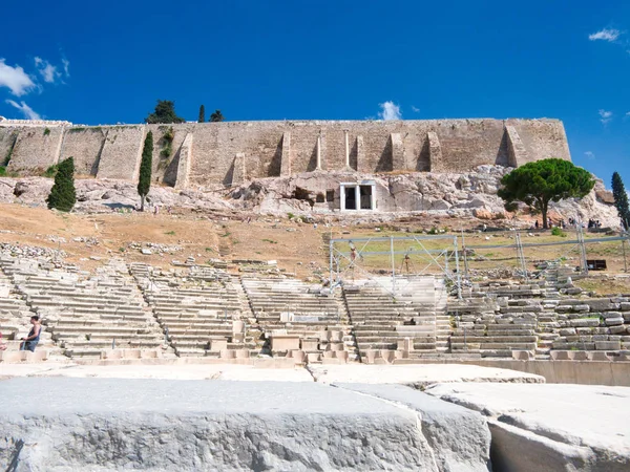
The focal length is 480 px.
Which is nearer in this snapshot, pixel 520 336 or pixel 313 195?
pixel 520 336

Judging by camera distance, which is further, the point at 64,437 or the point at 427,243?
the point at 427,243

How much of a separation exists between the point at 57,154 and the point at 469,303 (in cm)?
4747

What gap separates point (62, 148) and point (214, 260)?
3572 centimetres

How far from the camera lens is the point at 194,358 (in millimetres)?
9562

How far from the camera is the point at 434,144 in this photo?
152 feet

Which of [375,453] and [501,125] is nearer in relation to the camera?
[375,453]

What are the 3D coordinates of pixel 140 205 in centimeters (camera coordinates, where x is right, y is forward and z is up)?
(-1320, 3650, 234)

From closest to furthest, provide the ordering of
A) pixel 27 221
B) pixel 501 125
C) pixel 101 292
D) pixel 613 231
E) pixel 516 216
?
1. pixel 101 292
2. pixel 27 221
3. pixel 613 231
4. pixel 516 216
5. pixel 501 125

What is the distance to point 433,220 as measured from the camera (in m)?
33.9

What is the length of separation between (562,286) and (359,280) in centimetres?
755

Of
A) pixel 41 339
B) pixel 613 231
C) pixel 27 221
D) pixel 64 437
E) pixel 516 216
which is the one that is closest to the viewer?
pixel 64 437

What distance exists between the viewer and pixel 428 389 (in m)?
2.67

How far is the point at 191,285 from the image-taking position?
17.6 m

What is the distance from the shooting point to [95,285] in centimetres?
1552

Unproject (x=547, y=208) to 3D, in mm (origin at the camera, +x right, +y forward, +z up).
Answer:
(17389, 36156, 2080)

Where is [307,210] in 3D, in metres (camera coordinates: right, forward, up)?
(-0.63, 38.84, 2.07)

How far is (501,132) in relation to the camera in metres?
47.4

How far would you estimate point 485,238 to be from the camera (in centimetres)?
2872

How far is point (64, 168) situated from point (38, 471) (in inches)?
1410

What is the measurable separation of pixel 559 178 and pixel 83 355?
106 feet

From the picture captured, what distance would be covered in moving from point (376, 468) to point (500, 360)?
333 inches

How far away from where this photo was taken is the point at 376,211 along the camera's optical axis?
39.0 meters
